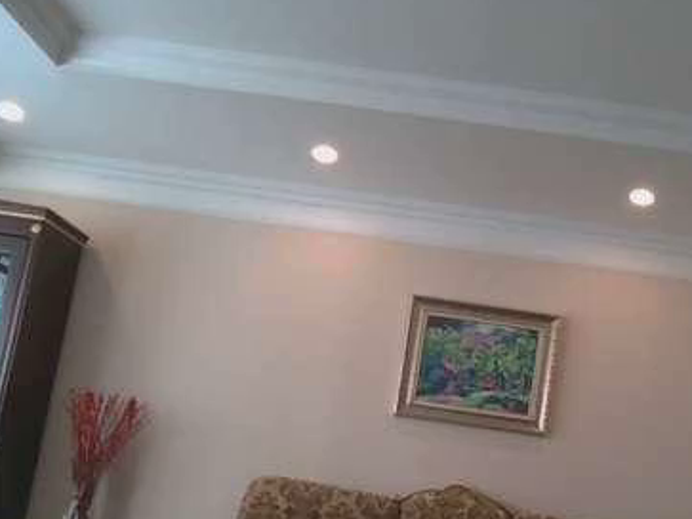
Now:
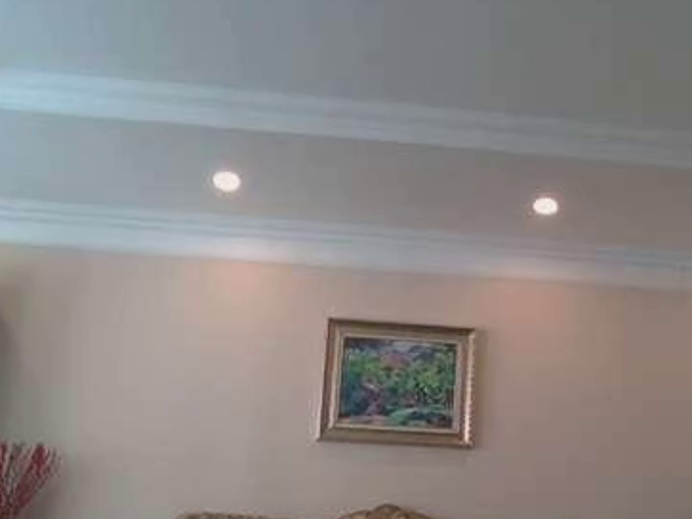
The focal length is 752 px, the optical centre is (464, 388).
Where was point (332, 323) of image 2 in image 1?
[417, 301]
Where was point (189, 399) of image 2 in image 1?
[274, 366]
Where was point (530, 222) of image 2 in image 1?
[625, 212]
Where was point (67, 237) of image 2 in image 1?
[171, 200]
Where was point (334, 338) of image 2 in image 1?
[418, 316]
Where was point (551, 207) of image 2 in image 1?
[648, 198]
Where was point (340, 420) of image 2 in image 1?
[417, 398]
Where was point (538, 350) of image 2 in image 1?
[622, 343]
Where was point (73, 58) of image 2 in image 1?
[188, 29]
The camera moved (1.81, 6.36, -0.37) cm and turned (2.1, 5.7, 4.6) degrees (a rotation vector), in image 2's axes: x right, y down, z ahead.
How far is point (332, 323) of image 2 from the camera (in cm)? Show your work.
Match in image 1: (417, 301)
Lens distortion: small
Without the rotation = (417, 301) rotated by (-2.1, -5.7, -4.6) degrees = (336, 335)
Disparity in y = 335 − 323 = 12 px
Pixels from centre = 335 − 388 = -53 px
Depth = (focal length × move down − pixels from centre × move ahead) ÷ disparity = (752 × 6.36 − (-53) × (-0.37)) ÷ 12 = (4782.72 − 19.61) ÷ 12 = 4763.11 ÷ 12 = 396.9 cm
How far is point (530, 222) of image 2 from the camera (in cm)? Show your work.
Match in image 1: (625, 212)
Lens distortion: small
Without the rotation = (625, 212) rotated by (-2.1, -5.7, -4.6) degrees = (534, 234)
Disparity in y = 234 − 222 = 12 px
Pixels from centre = 234 − 388 = -154 px
Depth = (focal length × move down − pixels from centre × move ahead) ÷ disparity = (752 × 6.36 − (-154) × (-0.37)) ÷ 12 = (4782.72 − 56.98) ÷ 12 = 4725.74 ÷ 12 = 393.8 cm
